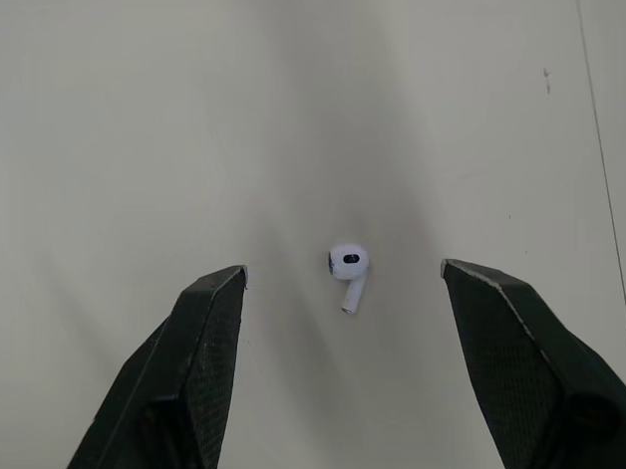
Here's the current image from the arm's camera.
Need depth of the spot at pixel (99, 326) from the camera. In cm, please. roughly 14.2 centimeters
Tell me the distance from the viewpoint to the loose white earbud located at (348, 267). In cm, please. roughly 15.9 centimeters
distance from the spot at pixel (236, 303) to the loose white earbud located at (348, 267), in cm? roughly 7.3 centimeters
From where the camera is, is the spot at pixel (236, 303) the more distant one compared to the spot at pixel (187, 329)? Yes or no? yes
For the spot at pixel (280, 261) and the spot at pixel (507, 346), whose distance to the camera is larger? the spot at pixel (280, 261)
